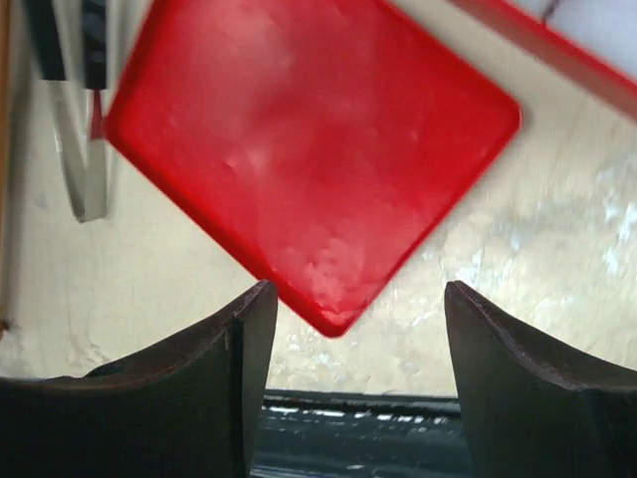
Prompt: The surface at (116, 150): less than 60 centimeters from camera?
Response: Yes

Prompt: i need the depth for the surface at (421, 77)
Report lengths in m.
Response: 0.260

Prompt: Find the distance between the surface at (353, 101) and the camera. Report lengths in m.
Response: 0.281

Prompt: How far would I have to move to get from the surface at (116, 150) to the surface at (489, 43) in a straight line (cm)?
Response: 29.5

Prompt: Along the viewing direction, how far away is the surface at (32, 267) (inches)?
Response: 17.6

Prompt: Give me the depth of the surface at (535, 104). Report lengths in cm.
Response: 23.8

